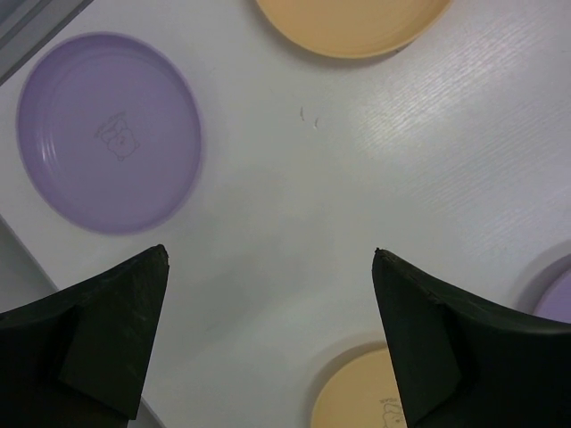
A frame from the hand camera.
[request] Width of the lavender plate at [109, 132] please.
[A] 6cm
[B] 9cm
[C] 13cm
[D] 19cm
[reply] [D] 19cm
[request] How far off is the lavender plate at [109, 132] from whoever took this picture?
[A] 122cm
[B] 223cm
[C] 66cm
[D] 36cm
[reply] [D] 36cm
